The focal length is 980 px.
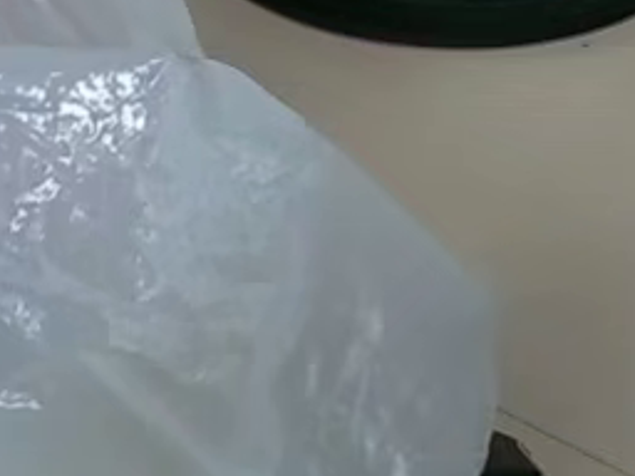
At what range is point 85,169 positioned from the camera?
0.072 metres

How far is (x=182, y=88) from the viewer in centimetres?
7.4

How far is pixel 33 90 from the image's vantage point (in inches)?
2.92

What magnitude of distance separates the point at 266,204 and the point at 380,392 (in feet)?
0.051

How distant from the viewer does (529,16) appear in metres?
0.267

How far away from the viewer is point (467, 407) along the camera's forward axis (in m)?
0.069

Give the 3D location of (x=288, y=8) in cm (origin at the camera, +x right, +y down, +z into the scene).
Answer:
(-0.8, -6.3, 27.9)

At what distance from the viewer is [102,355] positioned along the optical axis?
0.223 feet

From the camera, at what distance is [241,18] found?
0.273m

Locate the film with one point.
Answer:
[132, 474]

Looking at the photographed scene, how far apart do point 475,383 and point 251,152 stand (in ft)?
0.076

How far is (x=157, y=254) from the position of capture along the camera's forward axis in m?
0.070

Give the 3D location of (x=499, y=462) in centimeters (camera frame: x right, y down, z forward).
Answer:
(1.3, 1.6, 7.0)
